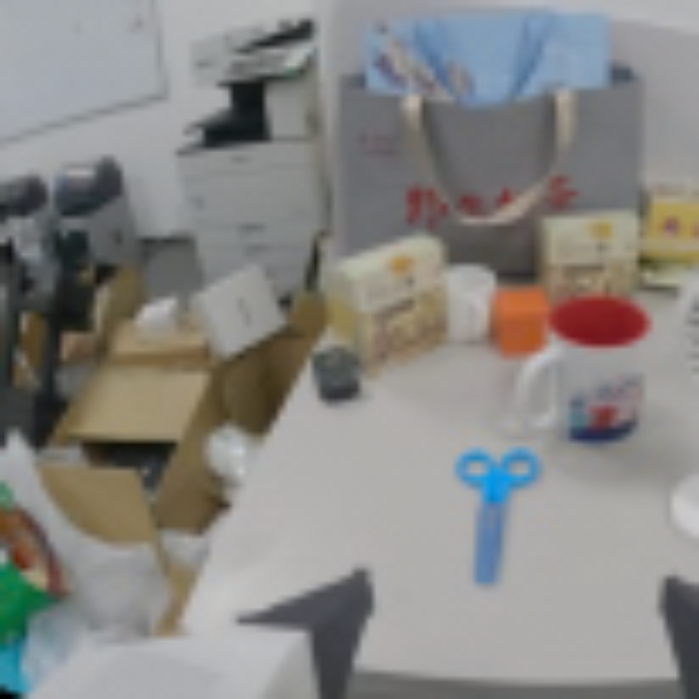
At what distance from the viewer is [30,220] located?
300.7 cm

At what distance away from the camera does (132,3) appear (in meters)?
2.595

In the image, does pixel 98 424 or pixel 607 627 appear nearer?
pixel 607 627

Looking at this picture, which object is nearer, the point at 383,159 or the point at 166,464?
the point at 383,159

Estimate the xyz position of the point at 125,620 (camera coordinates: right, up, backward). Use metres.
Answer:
(-0.412, -0.457, -0.890)

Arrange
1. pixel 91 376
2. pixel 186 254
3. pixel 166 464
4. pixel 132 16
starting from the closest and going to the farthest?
1. pixel 166 464
2. pixel 91 376
3. pixel 132 16
4. pixel 186 254

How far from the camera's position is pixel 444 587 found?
368 millimetres

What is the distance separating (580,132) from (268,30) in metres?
1.913

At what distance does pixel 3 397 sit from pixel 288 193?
1.265m

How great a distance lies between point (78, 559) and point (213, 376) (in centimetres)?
81.2

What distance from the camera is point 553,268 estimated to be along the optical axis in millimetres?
565

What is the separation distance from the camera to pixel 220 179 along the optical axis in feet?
7.288

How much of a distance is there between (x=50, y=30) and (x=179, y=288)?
1803 mm

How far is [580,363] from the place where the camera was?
16.15 inches

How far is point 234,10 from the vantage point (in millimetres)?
2524

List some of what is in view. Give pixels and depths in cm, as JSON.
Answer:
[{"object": "white table", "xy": [593, 587], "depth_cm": 34.0}, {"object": "grey bag", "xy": [492, 173], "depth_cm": 57.3}]

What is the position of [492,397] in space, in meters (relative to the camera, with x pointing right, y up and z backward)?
(0.127, -0.044, -0.525)

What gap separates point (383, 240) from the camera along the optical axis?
2.271ft
